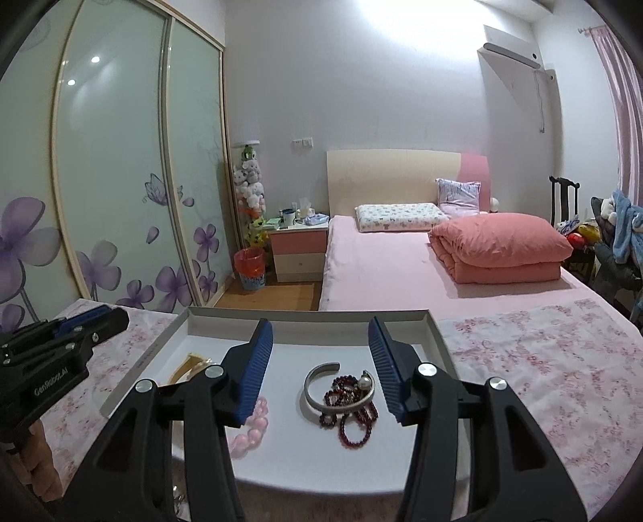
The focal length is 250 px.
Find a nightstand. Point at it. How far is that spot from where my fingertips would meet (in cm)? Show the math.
Where the fingertips would meet: at (323, 329), depth: about 12.9 cm
Nightstand: at (300, 245), depth: about 187.4 cm
Ahead = object depth - fingertip depth = 187.4 - 12.9 = 174.5 cm
Right of the fingertips: about -15.8 cm
Down from the fingertips: about -15.3 cm
Total distance = sqrt(ahead^2 + right^2 + down^2) = sqrt(174.5^2 + (-15.8)^2 + (-15.3)^2) = 175.9 cm
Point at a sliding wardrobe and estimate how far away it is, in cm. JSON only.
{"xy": [115, 185], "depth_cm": 83.5}
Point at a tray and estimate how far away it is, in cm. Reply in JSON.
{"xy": [300, 455], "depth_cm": 15.2}
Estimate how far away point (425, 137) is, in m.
1.782
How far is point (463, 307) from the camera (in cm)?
81.1
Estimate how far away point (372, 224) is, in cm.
162.0
